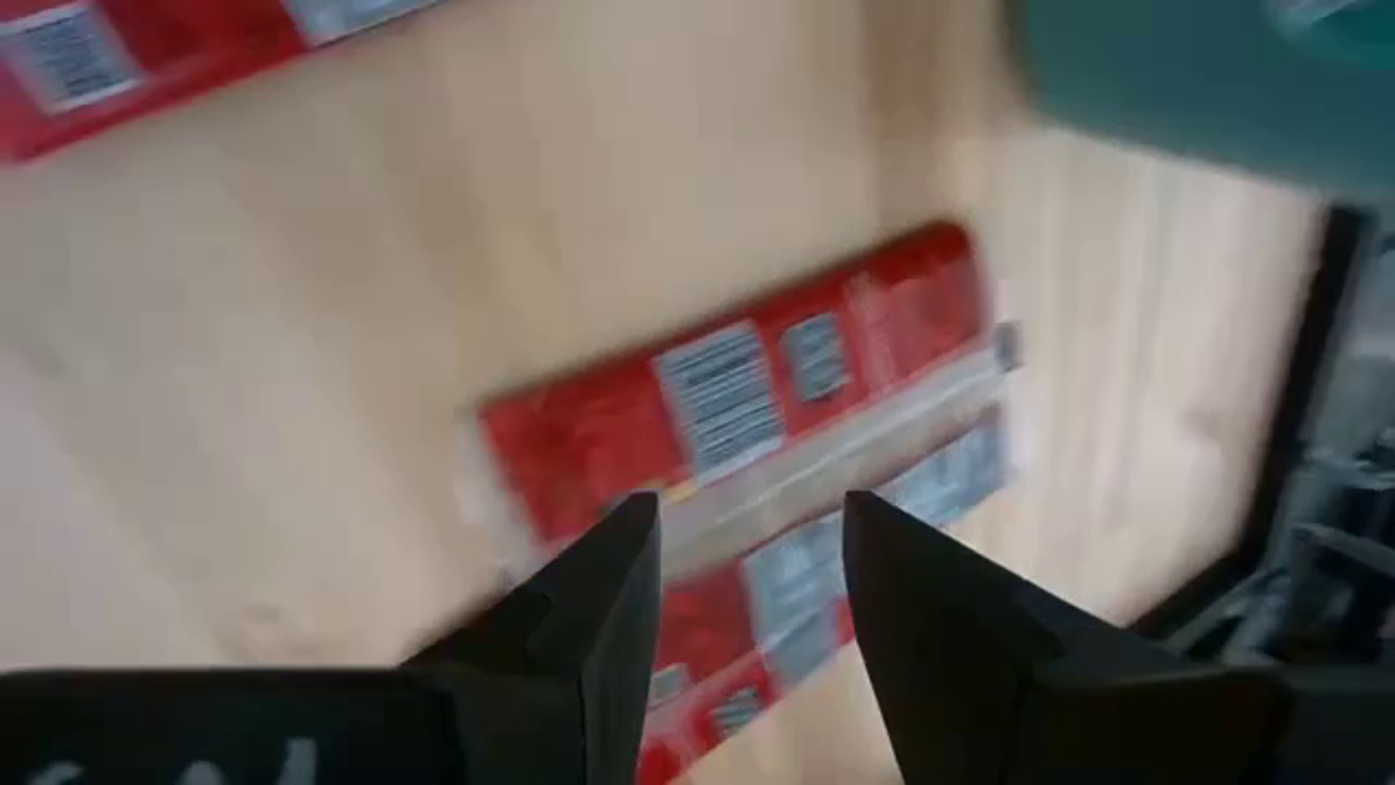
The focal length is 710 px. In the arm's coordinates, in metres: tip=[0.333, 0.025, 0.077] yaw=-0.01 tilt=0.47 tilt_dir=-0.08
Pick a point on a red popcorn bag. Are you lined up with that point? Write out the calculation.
Red popcorn bag: pixel (742, 404)
Going straight down, the gripper lands at: (577, 347)
Gap right in the image ≈ 0.045 m
Gap up in the image ≈ -0.022 m
Image right, in the arm's axes = (cos(yaw), sin(yaw)) = (cos(-0.01), sin(-0.01)) = (1.000, -0.010)
Image up, in the arm's axes = (-sin(yaw), cos(yaw)) = (0.010, 1.000)
Move = gap right * image right + gap up * image up = 0.045 * (1.000, -0.010) + (-0.022) * (0.010, 1.000) = (0.045, -0.022) m
Goal = tip + move = (0.333, 0.025) + (0.045, -0.022) = (0.378, 0.003) m
Length of the move = sqrt(0.045^2 + (-0.022)^2) = 0.050 m
Lined up (within 0.02 m)? 0.050 >= 0.02, so no
